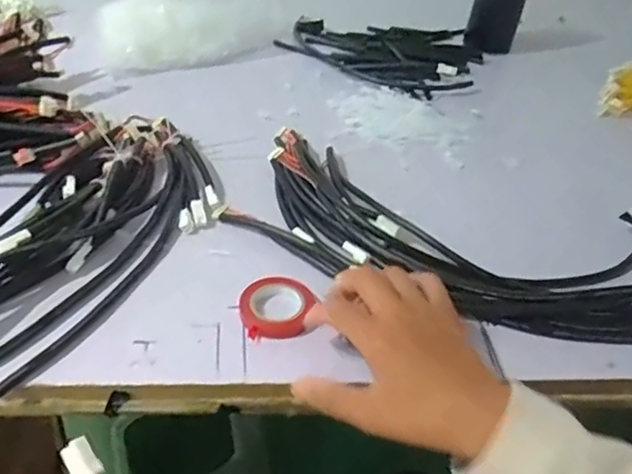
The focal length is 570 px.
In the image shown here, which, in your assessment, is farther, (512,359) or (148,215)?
(148,215)

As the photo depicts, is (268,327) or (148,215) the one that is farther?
(148,215)

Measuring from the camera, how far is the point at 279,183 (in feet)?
1.92

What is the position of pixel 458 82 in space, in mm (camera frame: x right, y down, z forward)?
(211, -229, 841)

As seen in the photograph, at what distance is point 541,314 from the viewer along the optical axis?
1.512 feet

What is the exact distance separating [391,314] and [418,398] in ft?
0.18

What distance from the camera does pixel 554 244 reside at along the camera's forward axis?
98.9 cm

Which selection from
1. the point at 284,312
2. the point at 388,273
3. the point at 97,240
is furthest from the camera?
the point at 97,240

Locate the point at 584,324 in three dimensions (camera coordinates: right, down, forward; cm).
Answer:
(21.6, 7.0, 45.8)

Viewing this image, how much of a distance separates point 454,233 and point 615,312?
0.33 meters

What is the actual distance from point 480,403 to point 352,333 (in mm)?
88

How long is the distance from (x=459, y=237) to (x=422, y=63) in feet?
0.90

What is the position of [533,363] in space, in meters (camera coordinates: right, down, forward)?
(0.178, 0.104, 0.467)

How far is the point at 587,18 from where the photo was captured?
3.284 ft

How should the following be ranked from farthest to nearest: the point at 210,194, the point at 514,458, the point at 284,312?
the point at 210,194, the point at 284,312, the point at 514,458

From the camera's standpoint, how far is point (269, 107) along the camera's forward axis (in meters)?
0.77

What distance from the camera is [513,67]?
0.87 m

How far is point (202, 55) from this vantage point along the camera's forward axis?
2.613ft

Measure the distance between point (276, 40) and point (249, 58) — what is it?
0.285 ft

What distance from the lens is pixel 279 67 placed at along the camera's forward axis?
847mm

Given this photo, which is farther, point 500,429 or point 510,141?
point 510,141

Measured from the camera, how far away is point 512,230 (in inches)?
33.30

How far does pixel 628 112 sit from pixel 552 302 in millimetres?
451
